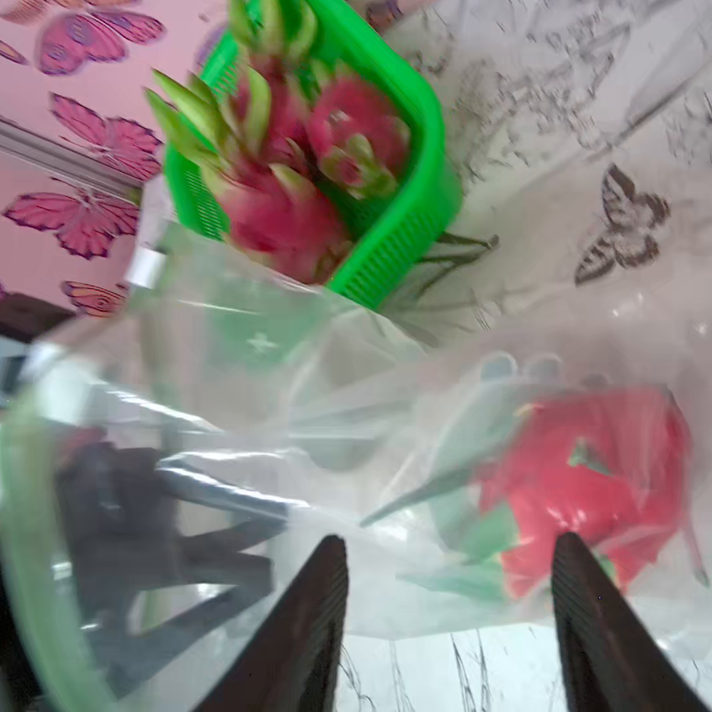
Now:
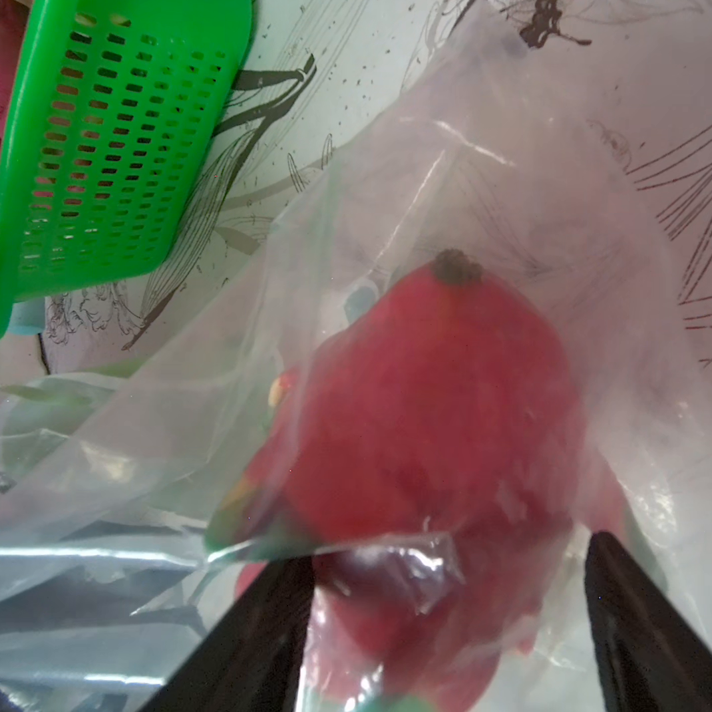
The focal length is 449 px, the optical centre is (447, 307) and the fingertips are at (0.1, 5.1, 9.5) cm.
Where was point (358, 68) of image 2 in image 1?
[529, 251]
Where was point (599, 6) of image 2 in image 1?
[680, 254]
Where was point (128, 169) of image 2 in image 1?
[375, 282]
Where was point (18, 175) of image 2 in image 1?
[342, 281]
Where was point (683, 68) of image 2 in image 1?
out of view
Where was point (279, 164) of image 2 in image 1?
[460, 291]
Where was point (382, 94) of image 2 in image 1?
[544, 268]
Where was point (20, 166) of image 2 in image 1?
[345, 278]
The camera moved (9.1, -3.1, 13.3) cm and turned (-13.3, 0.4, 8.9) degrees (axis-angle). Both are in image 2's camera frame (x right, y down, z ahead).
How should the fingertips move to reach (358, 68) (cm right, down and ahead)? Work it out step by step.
In image 1: (529, 251)
Lens distortion: small
With the camera's turn undone = (529, 251) rotated by (13.3, -0.4, -8.9) degrees = (512, 128)
Parallax in x = 512 - 358 = 154 px
Pixels from centre = 512 - 447 = 65 px
Depth = (focal length * move right - pixels from centre * move ahead) / parallax = (449 * 9.1 - 65 * 13.3) / 154 = (4085.9 - 864.5) / 154 = 3221.4 / 154 = 20.9 cm
Right of the camera: about -4.2 cm
Down from the camera: about -10.4 cm
From the fingertips = (right, down, depth) - fingertips = (-4.2, -10.4, 20.9) - (0.1, 5.1, 9.5) = (-4.3, -15.5, 11.4) cm
Between the fingers? no
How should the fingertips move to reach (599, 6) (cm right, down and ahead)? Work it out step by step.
In image 1: (680, 254)
Lens distortion: small, but non-square pixels can throw off triangulation
Depth by eye: about 15.1 cm
Right of the camera: about 5.1 cm
Down from the camera: about -9.5 cm
From the fingertips = (right, down, depth) - fingertips = (5.1, -9.5, 15.1) - (0.1, 5.1, 9.5) = (5.0, -14.6, 5.6) cm
Between the fingers? no
